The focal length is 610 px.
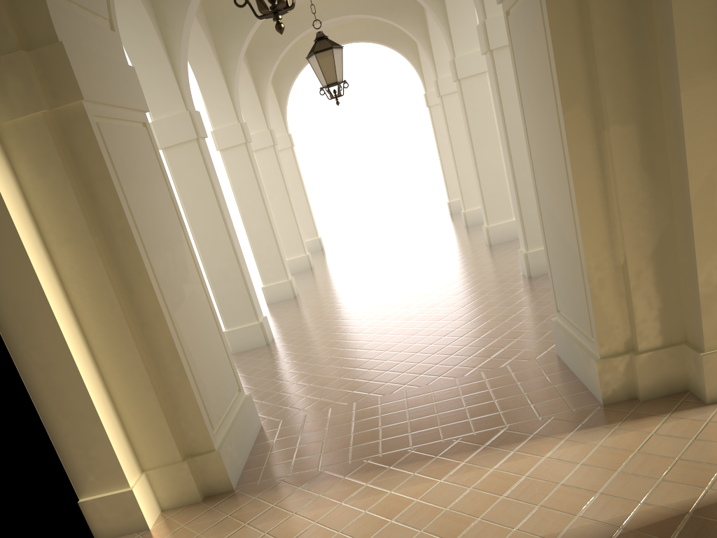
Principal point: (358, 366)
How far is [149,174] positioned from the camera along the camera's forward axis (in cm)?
584

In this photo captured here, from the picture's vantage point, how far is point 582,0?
4.50 metres

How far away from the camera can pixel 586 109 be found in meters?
4.74

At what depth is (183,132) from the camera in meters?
9.75

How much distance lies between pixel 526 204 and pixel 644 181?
5.34 meters

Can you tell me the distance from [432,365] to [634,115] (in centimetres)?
372

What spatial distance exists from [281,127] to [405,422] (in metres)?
16.9

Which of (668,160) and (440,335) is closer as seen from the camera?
(668,160)

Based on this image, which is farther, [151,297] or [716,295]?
[151,297]

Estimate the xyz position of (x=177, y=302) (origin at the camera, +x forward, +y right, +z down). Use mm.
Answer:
(5751, -1698, -606)

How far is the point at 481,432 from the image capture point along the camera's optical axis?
221 inches

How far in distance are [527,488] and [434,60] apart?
14758 mm

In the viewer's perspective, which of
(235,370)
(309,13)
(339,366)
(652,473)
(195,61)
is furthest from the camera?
(309,13)

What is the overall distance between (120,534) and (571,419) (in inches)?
165

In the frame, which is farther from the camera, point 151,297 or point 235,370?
point 235,370

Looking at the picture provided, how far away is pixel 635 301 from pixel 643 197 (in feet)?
2.76

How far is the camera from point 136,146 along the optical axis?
5.69m

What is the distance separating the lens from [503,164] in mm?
13448

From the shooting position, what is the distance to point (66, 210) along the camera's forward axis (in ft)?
16.4

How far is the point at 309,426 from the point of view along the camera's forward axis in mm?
6833

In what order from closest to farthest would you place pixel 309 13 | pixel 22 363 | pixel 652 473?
pixel 652 473 < pixel 22 363 < pixel 309 13

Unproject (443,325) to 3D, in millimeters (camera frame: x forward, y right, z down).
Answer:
(9103, 1263, -616)

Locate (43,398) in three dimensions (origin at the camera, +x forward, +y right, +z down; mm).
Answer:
(5230, -2690, 267)
